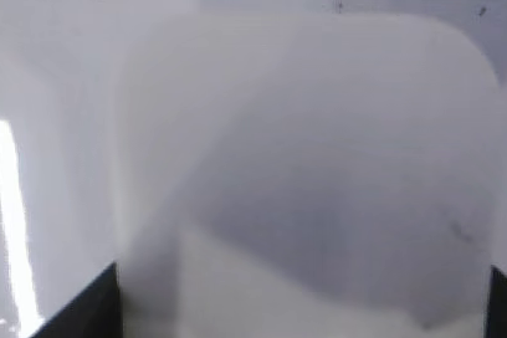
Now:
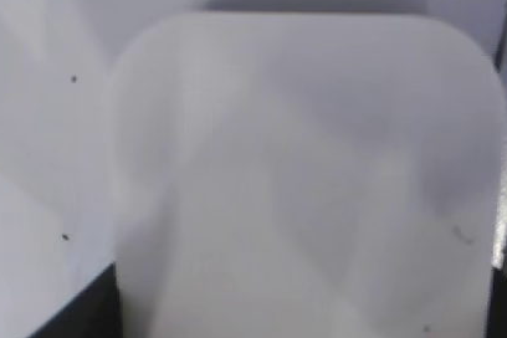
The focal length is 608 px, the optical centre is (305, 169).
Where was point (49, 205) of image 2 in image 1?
out of view
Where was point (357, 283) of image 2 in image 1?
out of view
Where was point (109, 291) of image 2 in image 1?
on the gripper
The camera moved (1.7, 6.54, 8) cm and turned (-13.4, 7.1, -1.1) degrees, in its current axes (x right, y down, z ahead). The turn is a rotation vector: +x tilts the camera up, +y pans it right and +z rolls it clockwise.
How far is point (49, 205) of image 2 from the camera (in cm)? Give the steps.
Same point in image 1: out of view, so can't triangulate
Depth by eye: about 12.9 cm
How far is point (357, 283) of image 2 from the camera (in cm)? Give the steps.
Same point in image 1: out of view, so can't triangulate
Depth by eye: about 9.5 cm
